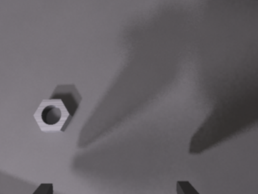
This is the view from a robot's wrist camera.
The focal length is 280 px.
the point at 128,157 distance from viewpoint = 14.4 centimetres
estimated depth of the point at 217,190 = 13.9 centimetres
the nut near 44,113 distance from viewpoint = 14.4 centimetres
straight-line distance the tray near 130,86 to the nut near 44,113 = 4.8 centimetres
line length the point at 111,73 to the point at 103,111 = 2.2 centimetres
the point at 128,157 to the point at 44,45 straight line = 7.9 centimetres
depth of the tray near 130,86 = 15.2 centimetres
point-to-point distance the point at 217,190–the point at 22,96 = 11.3 centimetres
